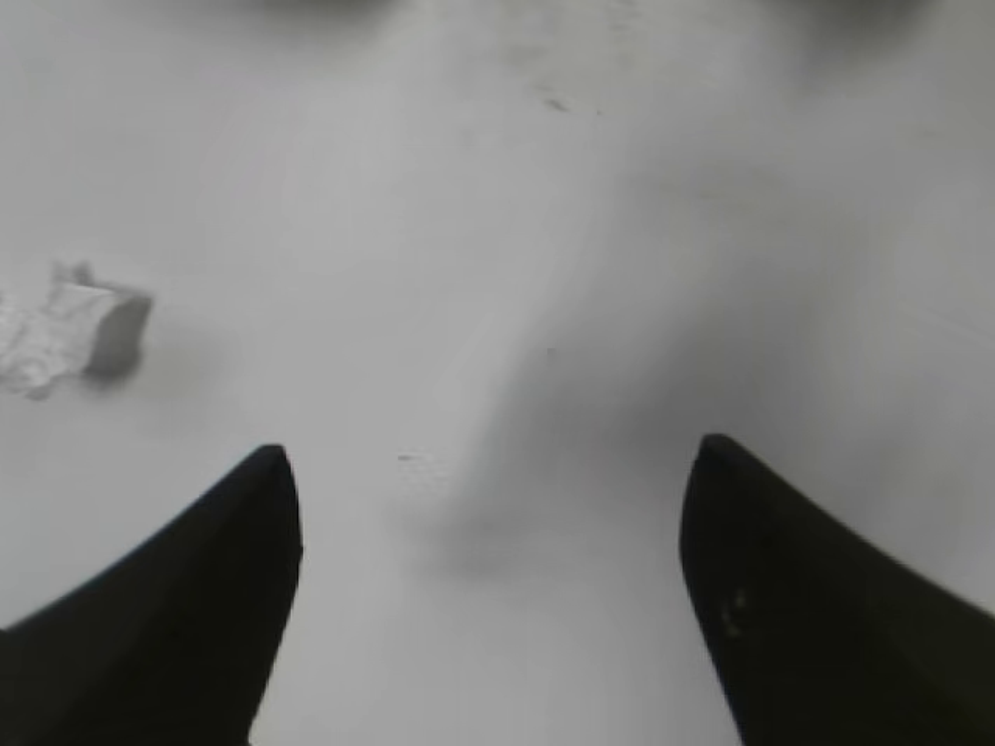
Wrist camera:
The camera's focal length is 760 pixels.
the crumpled wad seen at (70, 330) lateral position vs fingertips (cm; count right as positive):
-14
forward fingertip travel left to the crumpled wad seen at (70, 330) (cm):
13
